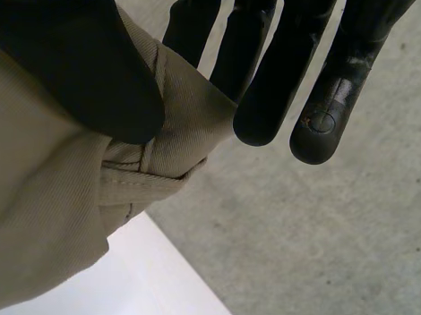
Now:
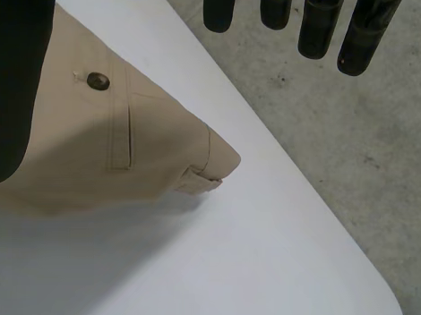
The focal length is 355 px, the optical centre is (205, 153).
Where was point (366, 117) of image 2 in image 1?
[212, 192]
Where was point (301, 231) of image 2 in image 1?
[150, 296]
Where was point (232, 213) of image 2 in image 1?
[74, 297]
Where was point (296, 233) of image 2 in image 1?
[144, 299]
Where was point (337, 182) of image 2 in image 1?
[195, 244]
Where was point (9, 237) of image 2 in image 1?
out of view
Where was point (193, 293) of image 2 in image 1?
out of view
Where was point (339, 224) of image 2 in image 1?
[200, 279]
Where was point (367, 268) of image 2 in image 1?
out of view
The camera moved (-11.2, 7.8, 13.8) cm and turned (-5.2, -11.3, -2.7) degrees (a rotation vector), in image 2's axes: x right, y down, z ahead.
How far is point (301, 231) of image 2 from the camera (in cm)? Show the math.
Match in image 1: (150, 296)
Lens distortion: small
Corrected for the turn = (150, 296) rotated by (5.2, 11.3, 2.7) degrees = (215, 257)
Shift in x = 215 − 301 = -86 px
Pixels from centre = 215 − 205 = 10 px
Depth = (focal length × move right − pixels from centre × move ahead) ÷ shift = (355 × (-11.2) − 10 × 13.8) ÷ (-86) = (-3976 − 138) ÷ (-86) = -4114 ÷ (-86) = 47.8 cm
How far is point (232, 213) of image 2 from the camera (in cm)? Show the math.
Match in image 1: (74, 297)
Lens distortion: small
Corrected for the turn = (74, 297) rotated by (5.2, 11.3, 2.7) degrees = (146, 250)
Shift in x = 146 − 232 = -86 px
Pixels from centre = 146 − 205 = -59 px
Depth = (focal length × move right − pixels from centre × move ahead) ÷ shift = (355 × (-11.2) − (-59) × 13.8) ÷ (-86) = (-3976 − (-814.2)) ÷ (-86) = -3161.8 ÷ (-86) = 36.8 cm
